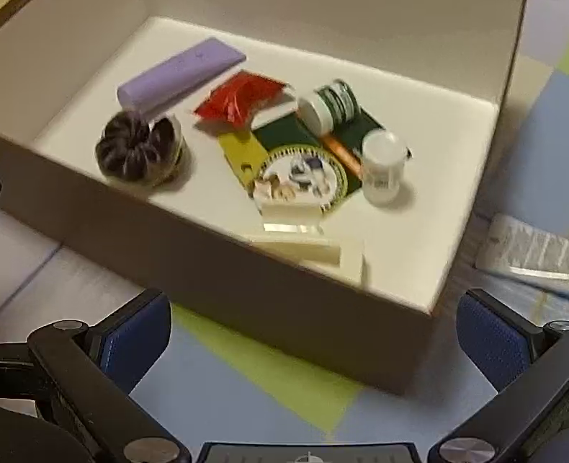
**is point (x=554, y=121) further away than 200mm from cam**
yes

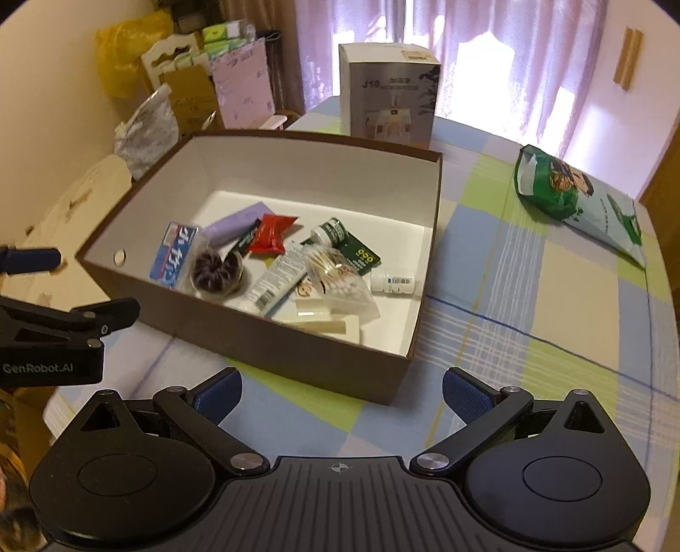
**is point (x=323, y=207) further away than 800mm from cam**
no

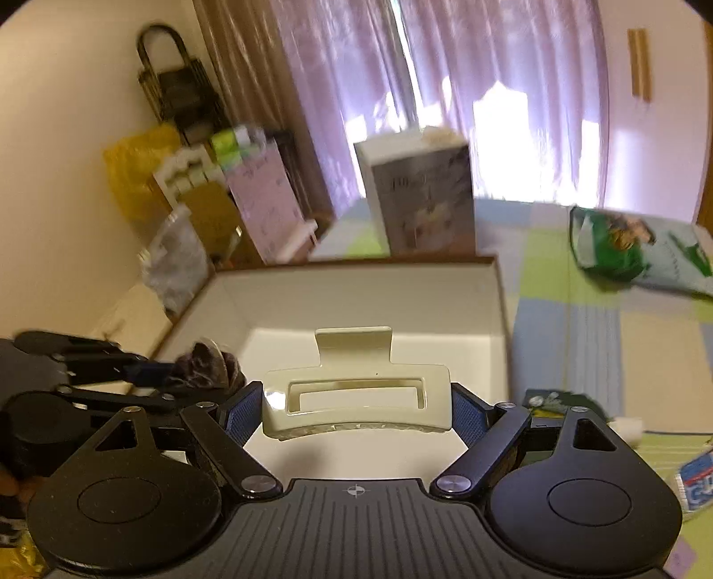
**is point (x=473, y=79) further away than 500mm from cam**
yes

